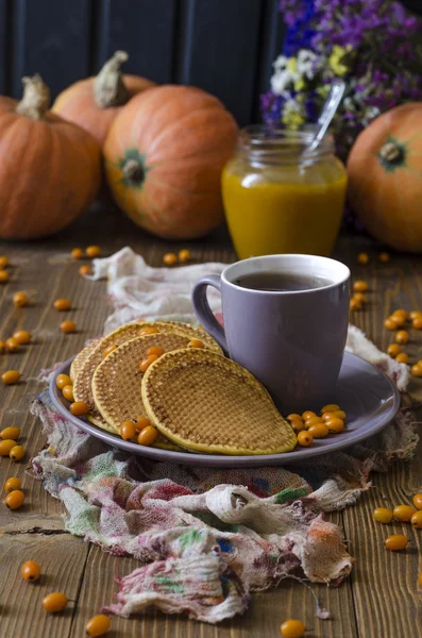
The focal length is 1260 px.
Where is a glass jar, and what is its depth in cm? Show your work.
Location: (283, 192)
Endpoints: (273, 127), (291, 252)
Size in the image = sqrt((291 - 273)**2 + (252 - 127)**2) = 126 px
Actual size ~ 12.8 cm
Depth = focal length * actual size / size in the image = 1260 * 12.8 / 126 = 128.0 cm
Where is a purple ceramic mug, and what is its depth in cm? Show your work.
Location: (284, 326)
Endpoints: (229, 267), (335, 384)
Size in the image = sqrt((335 - 229)**2 + (384 - 267)**2) = 158 px
Actual size ~ 11.1 cm
Depth = focal length * actual size / size in the image = 1260 * 11.1 / 158 = 88.5 cm
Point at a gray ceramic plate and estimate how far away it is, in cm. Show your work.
Location: (350, 393)
Endpoints: (76, 425), (398, 406)
Size in the image = sqrt((398 - 76)**2 + (425 - 406)**2) = 323 px
Actual size ~ 22.9 cm
Depth = focal length * actual size / size in the image = 1260 * 22.9 / 323 = 89.3 cm
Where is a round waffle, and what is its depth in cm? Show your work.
Location: (213, 405)
Endpoints: (145, 373), (294, 443)
Size in the image = sqrt((294 - 145)**2 + (443 - 373)**2) = 165 px
Actual size ~ 11.2 cm
Depth = focal length * actual size / size in the image = 1260 * 11.2 / 165 = 85.5 cm
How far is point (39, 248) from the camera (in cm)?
142.8
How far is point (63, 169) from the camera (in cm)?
139.8
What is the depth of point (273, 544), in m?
0.785
